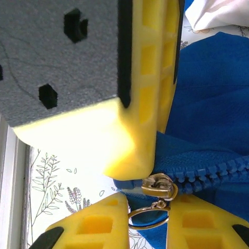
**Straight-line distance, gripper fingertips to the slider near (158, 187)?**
2.2cm

